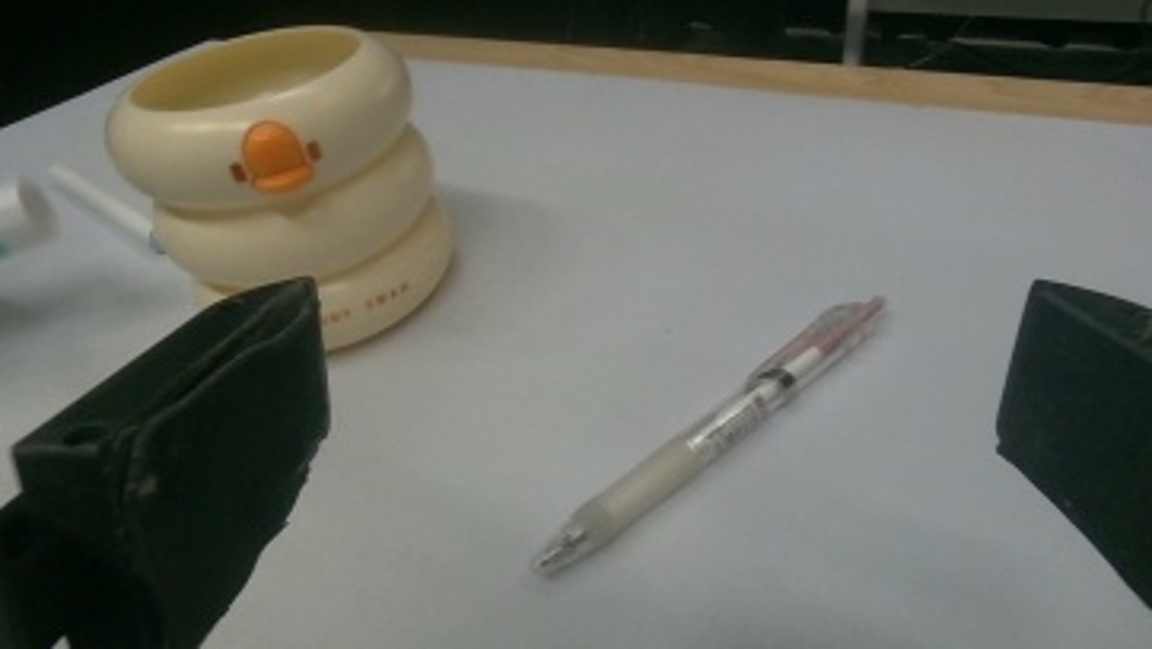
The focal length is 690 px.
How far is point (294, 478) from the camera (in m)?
0.08
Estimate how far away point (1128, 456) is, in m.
0.07
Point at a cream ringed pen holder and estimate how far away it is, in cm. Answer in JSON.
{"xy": [265, 141], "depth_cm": 20.9}
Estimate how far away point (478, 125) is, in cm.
41.8
